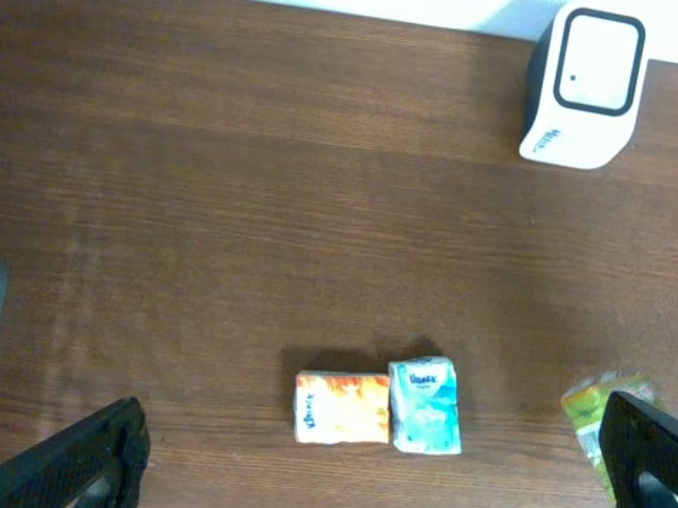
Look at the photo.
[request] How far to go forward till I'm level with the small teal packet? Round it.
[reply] 22 centimeters
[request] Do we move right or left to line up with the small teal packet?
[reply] right
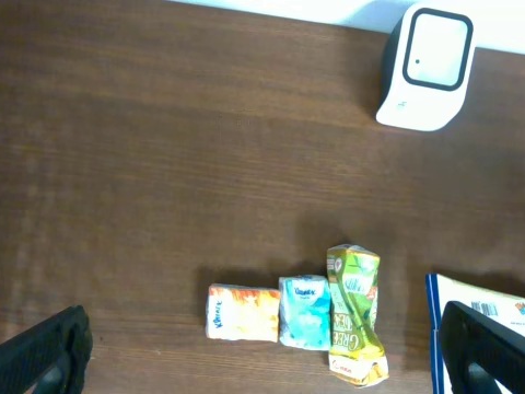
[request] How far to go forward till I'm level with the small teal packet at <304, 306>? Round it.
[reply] 21 centimeters
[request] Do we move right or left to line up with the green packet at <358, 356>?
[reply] right
